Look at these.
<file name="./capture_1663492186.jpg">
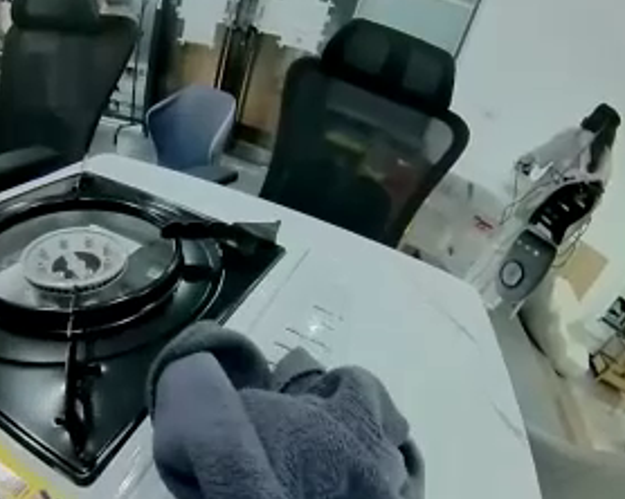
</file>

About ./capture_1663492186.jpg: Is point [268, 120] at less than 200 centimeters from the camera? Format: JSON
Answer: {"answer": false}
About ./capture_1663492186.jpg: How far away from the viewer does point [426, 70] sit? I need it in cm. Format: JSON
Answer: {"answer_cm": 88.7}
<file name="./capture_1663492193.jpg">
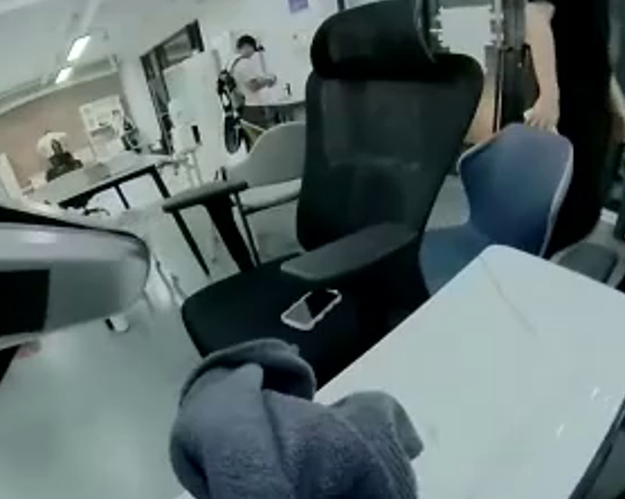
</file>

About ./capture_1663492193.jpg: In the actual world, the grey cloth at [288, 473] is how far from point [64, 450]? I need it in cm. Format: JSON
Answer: {"answer_cm": 146.7}
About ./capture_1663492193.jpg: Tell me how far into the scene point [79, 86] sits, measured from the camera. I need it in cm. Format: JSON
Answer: {"answer_cm": 486.9}
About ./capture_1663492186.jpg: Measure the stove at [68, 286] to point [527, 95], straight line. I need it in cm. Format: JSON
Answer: {"answer_cm": 314.0}
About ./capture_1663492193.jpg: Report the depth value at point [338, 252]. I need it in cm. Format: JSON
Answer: {"answer_cm": 50.2}
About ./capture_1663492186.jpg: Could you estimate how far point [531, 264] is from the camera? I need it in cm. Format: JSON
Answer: {"answer_cm": 208.4}
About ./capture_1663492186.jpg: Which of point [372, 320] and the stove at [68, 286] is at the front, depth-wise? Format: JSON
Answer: {"answer": "stove at [68, 286]"}
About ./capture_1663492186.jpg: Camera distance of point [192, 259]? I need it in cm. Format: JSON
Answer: {"answer_cm": 21.1}
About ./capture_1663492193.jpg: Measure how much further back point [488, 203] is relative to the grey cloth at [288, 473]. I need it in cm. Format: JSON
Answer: {"answer_cm": 110.6}
